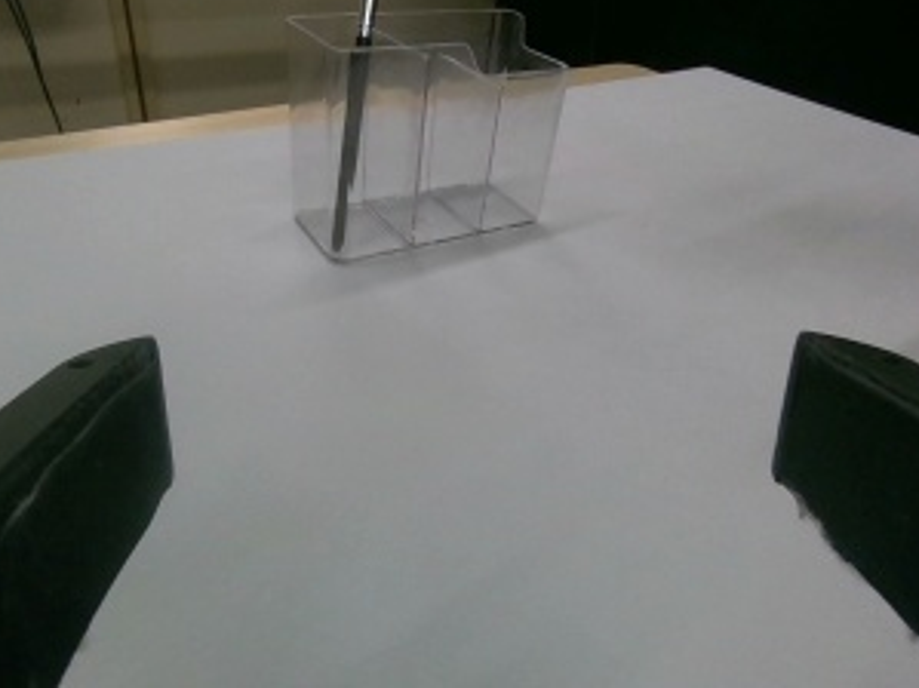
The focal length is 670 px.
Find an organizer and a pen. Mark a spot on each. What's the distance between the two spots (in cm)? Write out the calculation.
Organizer: pixel (462, 90), depth ≈ 29.9 cm
Pen: pixel (358, 66), depth ≈ 26.8 cm
Offset in the image plane ≈ 4.5 cm
Depth offset = 29.9 - 26.8 = 3.1 cm
Distance = √(offset in the image plane² + depth offset²) = √(4.5² + 3.1²) = 5.5 cm
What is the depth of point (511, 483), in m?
0.219
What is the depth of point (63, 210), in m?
0.348
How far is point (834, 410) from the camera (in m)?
0.076
